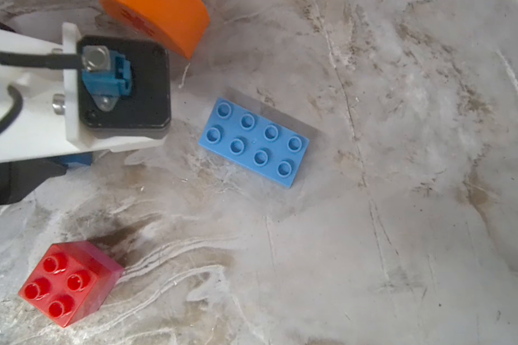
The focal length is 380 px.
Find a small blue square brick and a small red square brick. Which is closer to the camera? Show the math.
Small blue square brick: pixel (264, 147), depth ≈ 23.7 cm
Small red square brick: pixel (74, 277), depth ≈ 20.8 cm
Depths: 20.8 < 23.7
Answer: small red square brick
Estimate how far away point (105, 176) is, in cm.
25.1
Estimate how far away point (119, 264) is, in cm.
24.7
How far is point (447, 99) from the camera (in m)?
0.265
